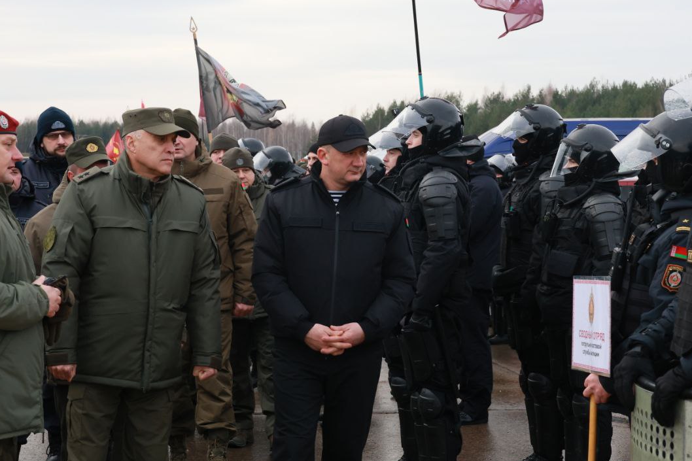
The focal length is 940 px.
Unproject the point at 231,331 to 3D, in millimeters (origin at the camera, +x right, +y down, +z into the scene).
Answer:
(-787, 695, 6413)

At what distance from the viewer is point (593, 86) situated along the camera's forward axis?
3775 centimetres

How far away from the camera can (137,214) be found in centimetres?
457

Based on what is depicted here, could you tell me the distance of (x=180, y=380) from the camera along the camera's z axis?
4.77 meters

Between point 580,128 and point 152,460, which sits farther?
point 580,128

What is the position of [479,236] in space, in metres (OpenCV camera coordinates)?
(1.15, 0.05, 8.12)

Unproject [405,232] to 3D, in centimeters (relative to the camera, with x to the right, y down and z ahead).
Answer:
(31, 1, 496)

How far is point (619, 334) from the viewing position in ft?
15.9

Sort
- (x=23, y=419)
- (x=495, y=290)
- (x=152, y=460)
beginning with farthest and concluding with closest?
(x=495, y=290)
(x=152, y=460)
(x=23, y=419)

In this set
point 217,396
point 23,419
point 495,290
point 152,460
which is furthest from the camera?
point 495,290

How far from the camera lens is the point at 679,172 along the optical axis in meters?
4.55

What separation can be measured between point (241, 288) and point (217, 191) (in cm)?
67

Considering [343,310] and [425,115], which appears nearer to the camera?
[343,310]

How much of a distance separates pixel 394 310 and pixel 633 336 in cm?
120

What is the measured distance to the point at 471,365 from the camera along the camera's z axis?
25.5 ft

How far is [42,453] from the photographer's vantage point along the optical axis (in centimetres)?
673

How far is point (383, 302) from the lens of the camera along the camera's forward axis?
15.6 ft

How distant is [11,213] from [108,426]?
117cm

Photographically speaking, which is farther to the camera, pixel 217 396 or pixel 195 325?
pixel 217 396

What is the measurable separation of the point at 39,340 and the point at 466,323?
4.44 m

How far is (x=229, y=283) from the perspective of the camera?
6.39 meters

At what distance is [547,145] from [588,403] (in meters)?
2.37

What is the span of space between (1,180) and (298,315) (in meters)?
1.52
